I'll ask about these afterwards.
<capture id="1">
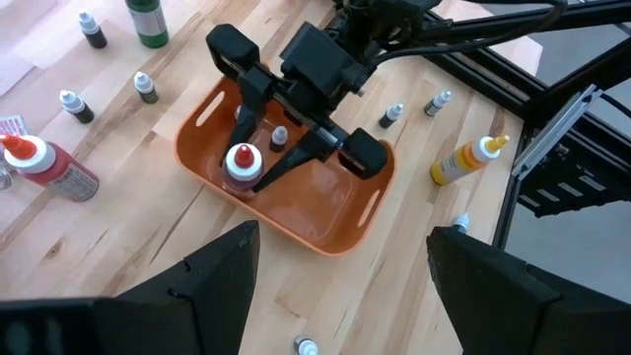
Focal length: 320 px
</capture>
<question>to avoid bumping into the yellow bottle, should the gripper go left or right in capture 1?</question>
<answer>left</answer>
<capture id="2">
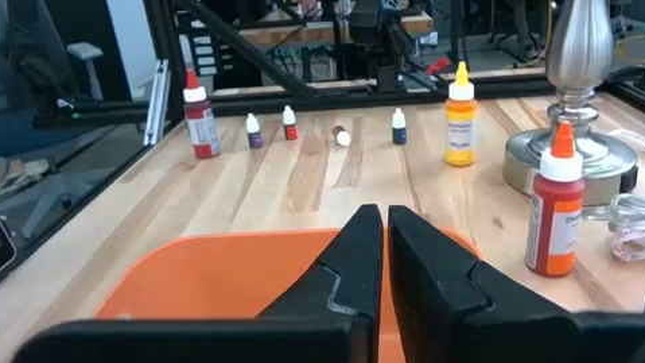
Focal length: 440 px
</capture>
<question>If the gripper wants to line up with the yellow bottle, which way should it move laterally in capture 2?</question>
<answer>right</answer>
